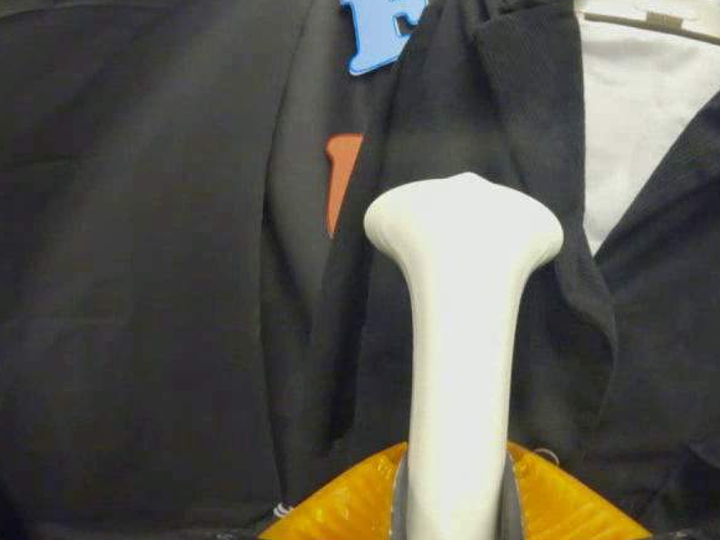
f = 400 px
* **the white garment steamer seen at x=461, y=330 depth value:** 12.7 cm
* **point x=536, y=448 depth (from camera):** 21.0 cm
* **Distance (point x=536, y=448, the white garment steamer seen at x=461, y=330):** 15.4 cm
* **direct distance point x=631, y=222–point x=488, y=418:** 15.9 cm
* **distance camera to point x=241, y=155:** 78.6 cm
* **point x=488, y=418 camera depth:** 11.3 cm
